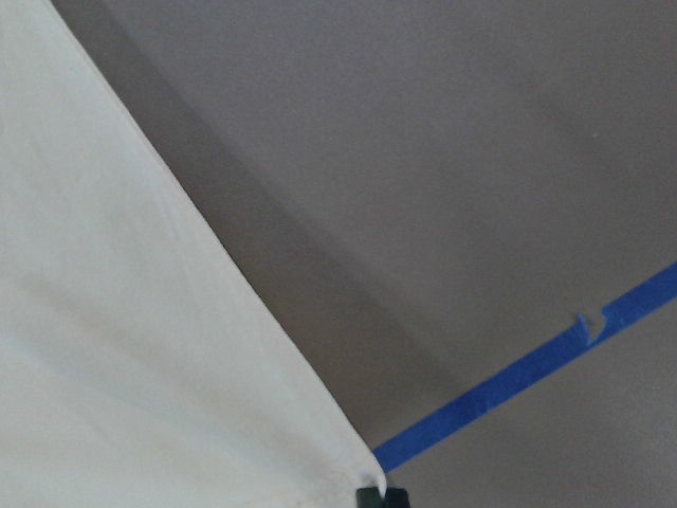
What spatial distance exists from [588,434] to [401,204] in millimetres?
105

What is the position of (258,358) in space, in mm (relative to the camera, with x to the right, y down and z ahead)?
(-31, 40, 184)

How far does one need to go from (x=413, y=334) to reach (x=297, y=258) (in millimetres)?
52

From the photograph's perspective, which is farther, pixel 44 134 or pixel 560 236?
pixel 44 134

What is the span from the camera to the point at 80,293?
0.646 feet

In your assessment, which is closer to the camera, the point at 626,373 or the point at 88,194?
the point at 626,373

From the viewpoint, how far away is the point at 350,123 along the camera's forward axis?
182mm

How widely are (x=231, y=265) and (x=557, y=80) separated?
0.136 meters

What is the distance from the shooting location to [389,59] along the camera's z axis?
7.07 inches

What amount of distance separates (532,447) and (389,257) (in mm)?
85

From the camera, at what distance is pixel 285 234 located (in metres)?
0.187

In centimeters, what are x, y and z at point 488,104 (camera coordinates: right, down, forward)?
(5.3, -5.3, 17.5)

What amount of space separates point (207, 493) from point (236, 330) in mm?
62

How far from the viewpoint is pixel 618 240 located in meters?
0.170

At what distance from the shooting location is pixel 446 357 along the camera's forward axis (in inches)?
7.06

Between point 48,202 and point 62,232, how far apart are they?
1.4 centimetres

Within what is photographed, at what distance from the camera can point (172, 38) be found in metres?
0.191

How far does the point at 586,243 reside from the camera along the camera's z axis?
172 millimetres

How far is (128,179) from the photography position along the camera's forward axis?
195 mm

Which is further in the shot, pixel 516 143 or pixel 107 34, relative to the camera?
pixel 107 34

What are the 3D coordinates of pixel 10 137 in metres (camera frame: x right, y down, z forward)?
(-0.136, -0.048, 0.201)
